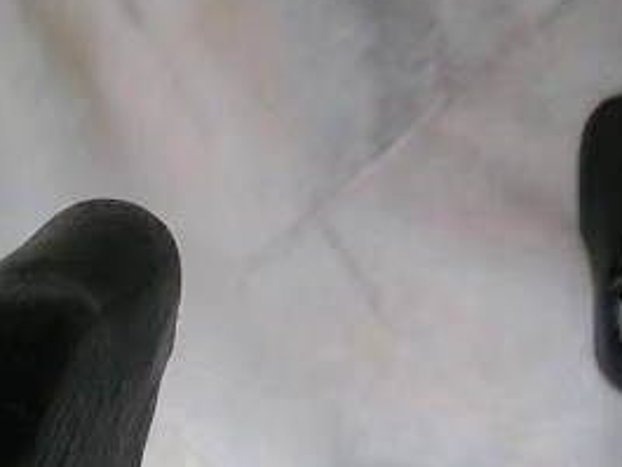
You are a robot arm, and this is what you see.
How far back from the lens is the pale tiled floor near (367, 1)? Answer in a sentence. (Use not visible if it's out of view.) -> The pale tiled floor near (367, 1) sits about 63 cm away.
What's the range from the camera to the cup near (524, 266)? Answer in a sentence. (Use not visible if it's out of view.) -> not visible
